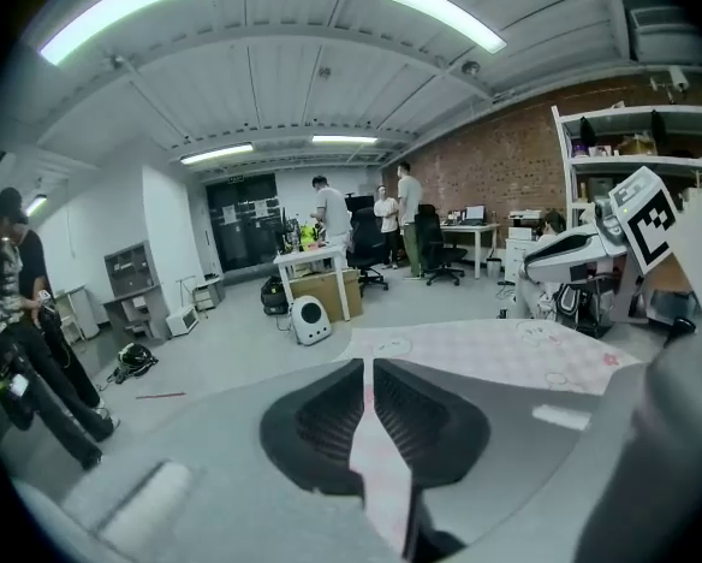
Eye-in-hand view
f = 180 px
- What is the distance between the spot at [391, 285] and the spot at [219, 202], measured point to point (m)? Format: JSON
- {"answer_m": 4.296}
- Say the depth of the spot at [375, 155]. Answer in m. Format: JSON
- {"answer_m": 4.142}
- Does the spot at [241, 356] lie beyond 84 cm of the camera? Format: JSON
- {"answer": true}
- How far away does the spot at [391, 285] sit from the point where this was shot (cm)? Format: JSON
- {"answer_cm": 257.4}
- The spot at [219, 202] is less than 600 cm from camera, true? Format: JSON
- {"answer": true}
